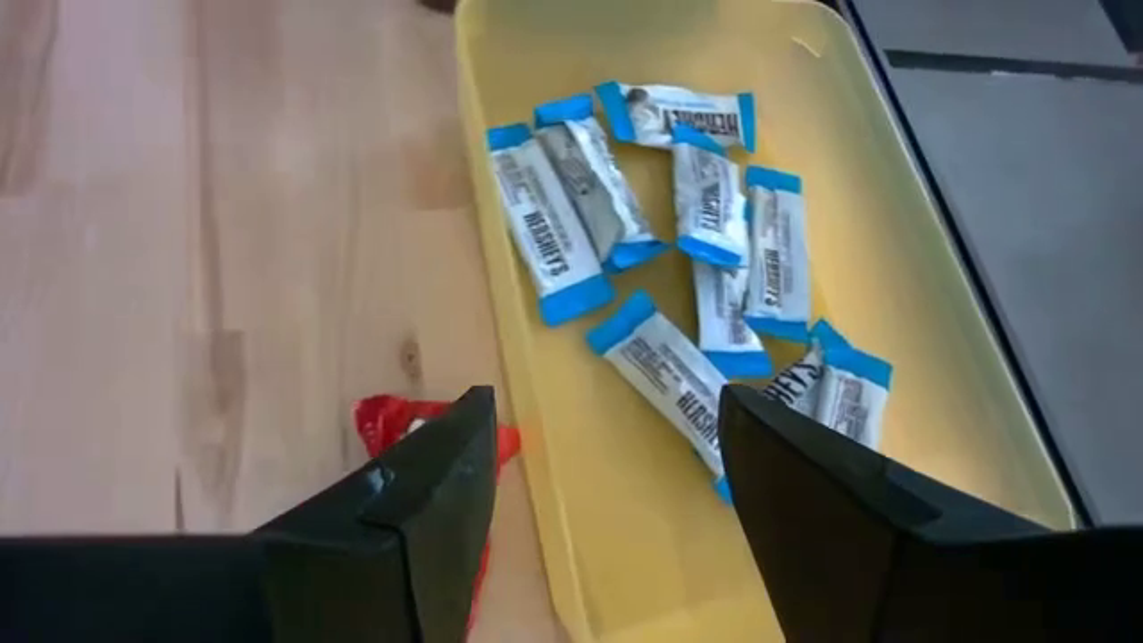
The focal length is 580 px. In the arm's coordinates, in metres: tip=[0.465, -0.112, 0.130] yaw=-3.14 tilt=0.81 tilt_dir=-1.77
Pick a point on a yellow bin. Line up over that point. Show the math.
Yellow bin: pixel (652, 572)
Spot straight below the gripper: (524, 501)
Gap right in the picture ≈ 0.052 m
Gap up in the picture ≈ -0.025 m
Picture right, in the arm's axes = (cos(yaw), sin(yaw)) = (cos(-3.14), sin(-3.14)) = (-1.000, -0.002)
Picture up, in the arm's axes = (-sin(yaw), cos(yaw)) = (0.002, -1.000)
Move = gap right × picture right + gap up × picture up = 0.052 × (-1.000, -0.002) + (-0.025) × (0.002, -1.000) = (-0.052, 0.025) m
Target = tip + move = (0.465, -0.112) + (-0.052, 0.025) = (0.413, -0.087) m
Length of the move = √((-0.052)² + 0.025²) = 0.058 m
Lined up before moving (within 0.02 m)? 0.058 ≥ 0.02, so no
